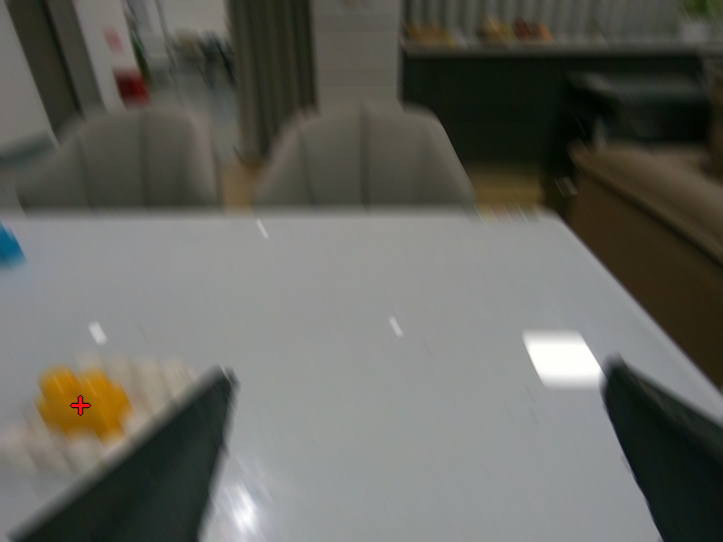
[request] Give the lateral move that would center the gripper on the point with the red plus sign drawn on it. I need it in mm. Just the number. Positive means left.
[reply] 247
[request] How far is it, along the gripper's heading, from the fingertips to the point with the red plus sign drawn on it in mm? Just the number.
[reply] 195
